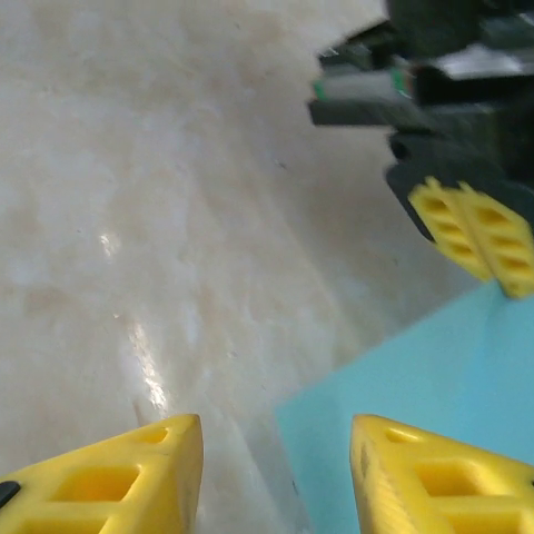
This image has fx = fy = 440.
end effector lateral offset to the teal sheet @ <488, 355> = Right by 79 mm.
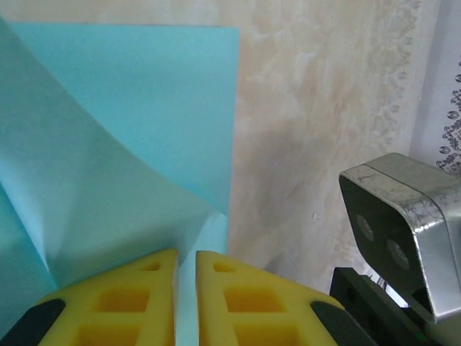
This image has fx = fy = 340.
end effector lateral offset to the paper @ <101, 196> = Left by 18 mm.
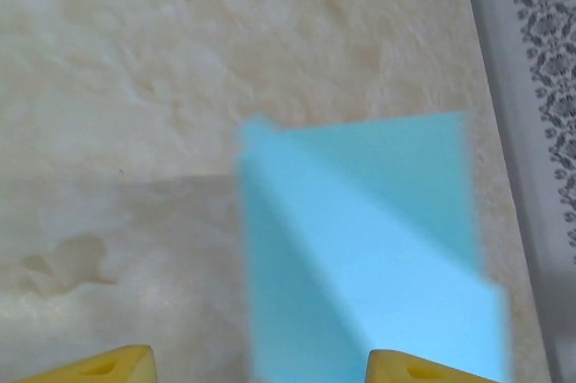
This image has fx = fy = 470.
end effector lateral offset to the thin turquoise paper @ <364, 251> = Right by 35 mm.
